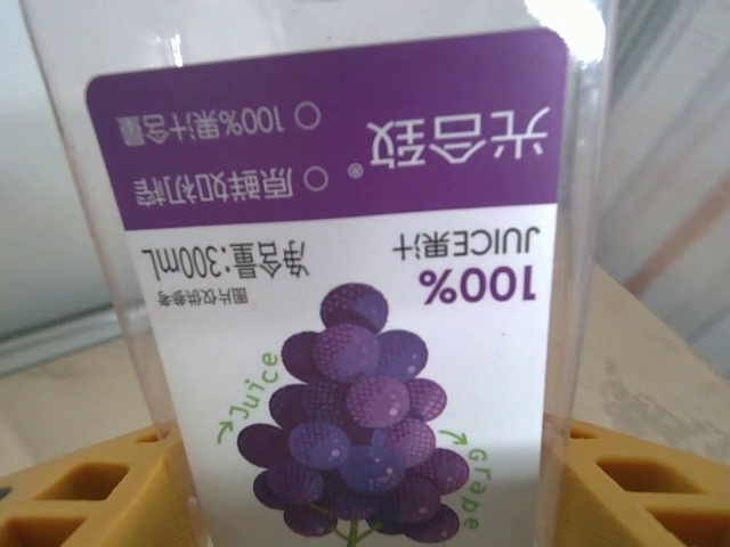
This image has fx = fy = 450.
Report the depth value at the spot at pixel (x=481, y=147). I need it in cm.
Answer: 5.2
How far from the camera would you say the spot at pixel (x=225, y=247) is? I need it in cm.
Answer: 5.8
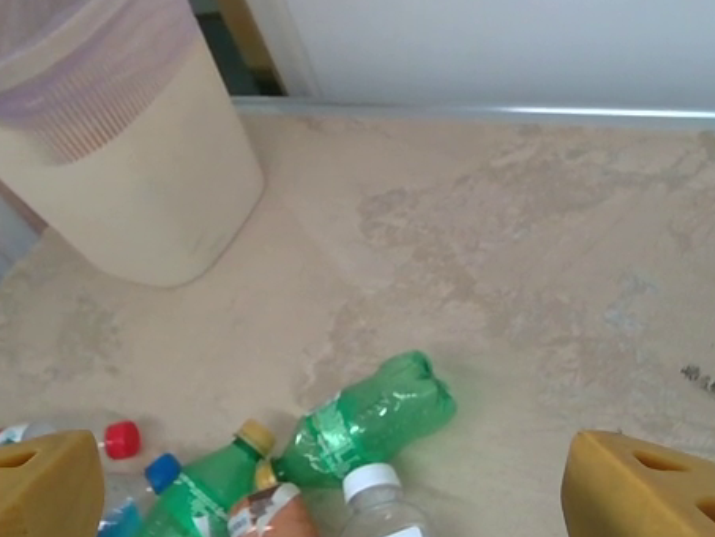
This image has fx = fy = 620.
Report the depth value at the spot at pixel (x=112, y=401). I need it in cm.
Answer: 60.8
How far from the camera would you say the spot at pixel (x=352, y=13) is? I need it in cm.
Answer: 78.8
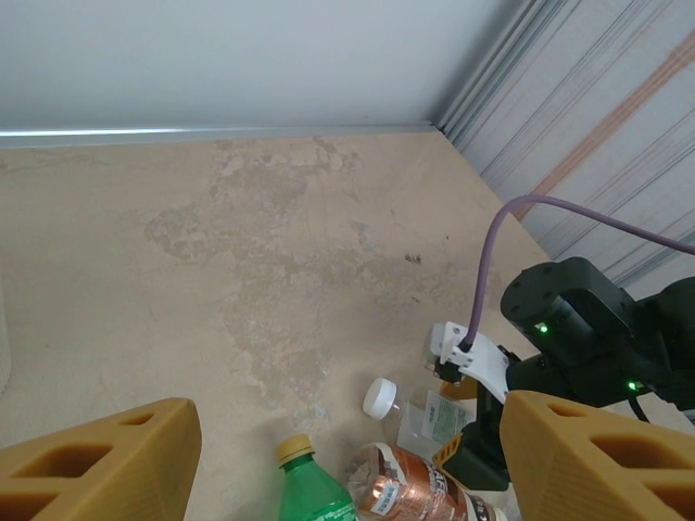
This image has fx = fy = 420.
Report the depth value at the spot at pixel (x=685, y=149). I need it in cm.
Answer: 66.1
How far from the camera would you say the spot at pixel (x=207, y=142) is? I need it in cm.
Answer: 59.5
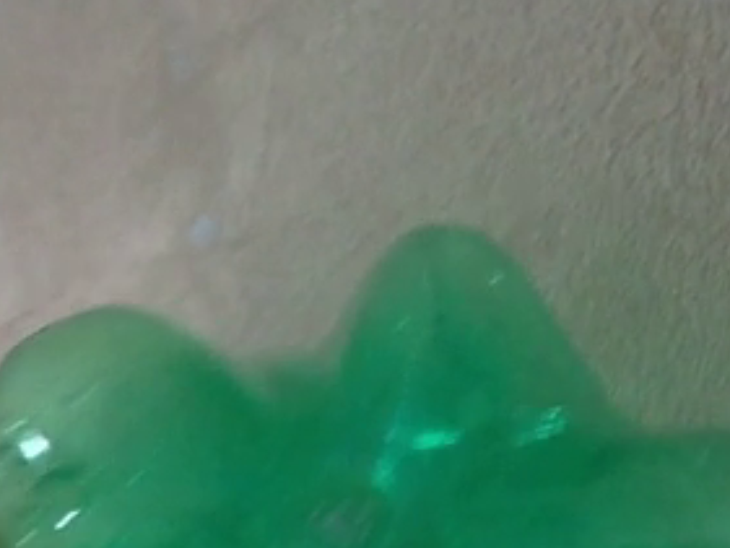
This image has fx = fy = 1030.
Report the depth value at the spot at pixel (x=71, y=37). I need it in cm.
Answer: 11.0
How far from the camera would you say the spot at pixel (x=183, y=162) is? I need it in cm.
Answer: 11.1
